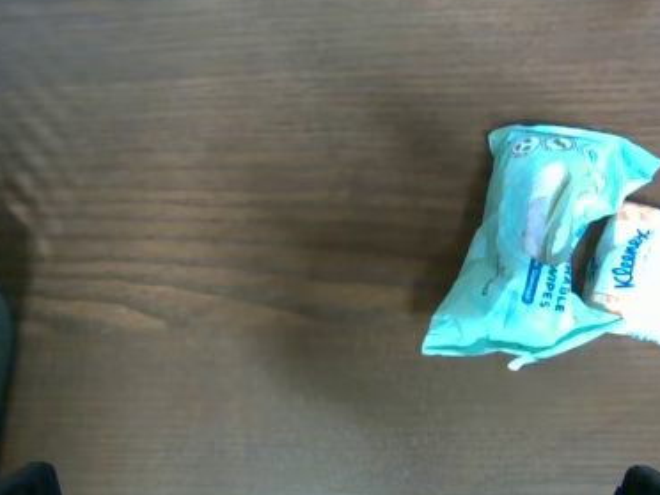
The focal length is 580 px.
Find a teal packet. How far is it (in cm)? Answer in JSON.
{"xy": [511, 311], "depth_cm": 22.6}
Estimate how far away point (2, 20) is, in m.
0.338
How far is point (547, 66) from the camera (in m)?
0.297
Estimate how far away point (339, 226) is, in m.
0.286
